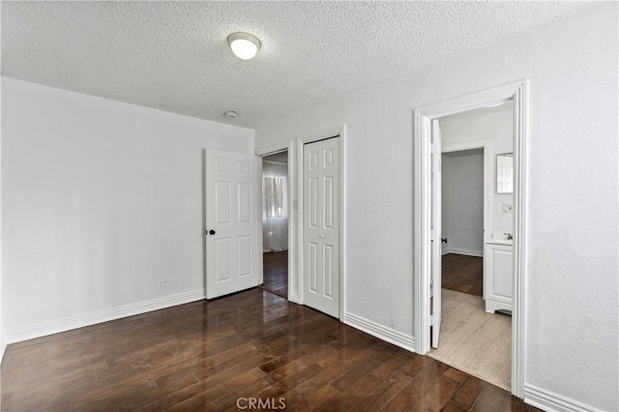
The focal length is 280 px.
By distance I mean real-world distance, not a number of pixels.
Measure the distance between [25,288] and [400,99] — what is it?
400cm

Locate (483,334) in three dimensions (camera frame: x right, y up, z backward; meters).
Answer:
(1.73, -1.28, -2.84)

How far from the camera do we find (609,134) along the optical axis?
162 centimetres

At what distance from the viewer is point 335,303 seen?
3248mm

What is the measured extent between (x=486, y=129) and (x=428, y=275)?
2546mm

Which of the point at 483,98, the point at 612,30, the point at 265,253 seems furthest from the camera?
the point at 265,253

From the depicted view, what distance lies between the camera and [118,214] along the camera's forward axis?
329 cm

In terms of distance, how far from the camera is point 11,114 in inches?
105

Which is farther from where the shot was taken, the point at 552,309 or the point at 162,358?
the point at 162,358

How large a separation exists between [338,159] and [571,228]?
6.77ft

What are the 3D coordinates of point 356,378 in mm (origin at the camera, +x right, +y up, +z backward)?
(353, -1299, -2141)

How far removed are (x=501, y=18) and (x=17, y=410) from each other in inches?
155

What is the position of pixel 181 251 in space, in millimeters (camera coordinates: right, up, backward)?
(-1699, -609, -3773)

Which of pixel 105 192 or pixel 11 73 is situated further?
pixel 105 192

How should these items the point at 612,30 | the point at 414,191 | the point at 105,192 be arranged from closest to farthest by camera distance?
1. the point at 612,30
2. the point at 414,191
3. the point at 105,192

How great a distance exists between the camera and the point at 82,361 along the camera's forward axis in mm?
2383

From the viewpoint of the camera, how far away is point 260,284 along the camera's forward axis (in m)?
4.50

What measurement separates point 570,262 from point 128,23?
317 centimetres

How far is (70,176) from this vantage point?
2.98m

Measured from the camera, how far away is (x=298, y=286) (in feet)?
12.2

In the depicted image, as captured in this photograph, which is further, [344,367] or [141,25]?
[344,367]

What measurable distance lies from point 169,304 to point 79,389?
5.31ft

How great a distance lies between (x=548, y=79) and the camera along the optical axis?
1822 mm
